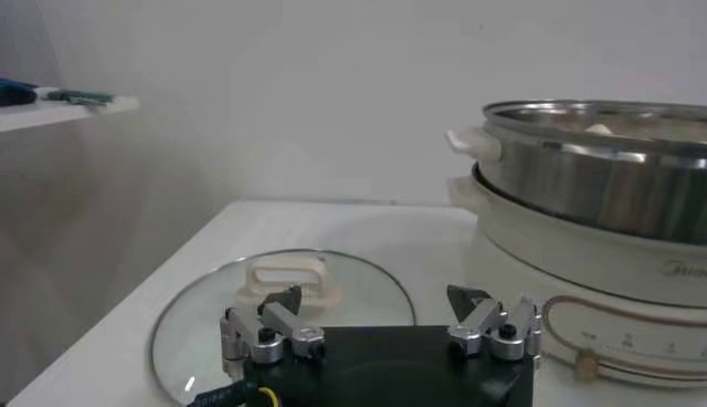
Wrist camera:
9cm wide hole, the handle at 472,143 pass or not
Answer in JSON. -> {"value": true}
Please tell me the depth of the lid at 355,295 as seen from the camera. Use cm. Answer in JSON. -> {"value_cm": 44.6}
